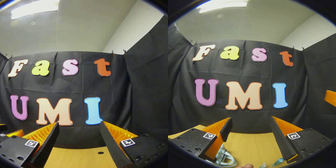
The camera's distance to the surface at (92,37) comes out to 218.7cm.
The depth of the surface at (90,51) is 282.8cm.
Looking through the camera, the surface at (34,102) is about 73.9cm away.
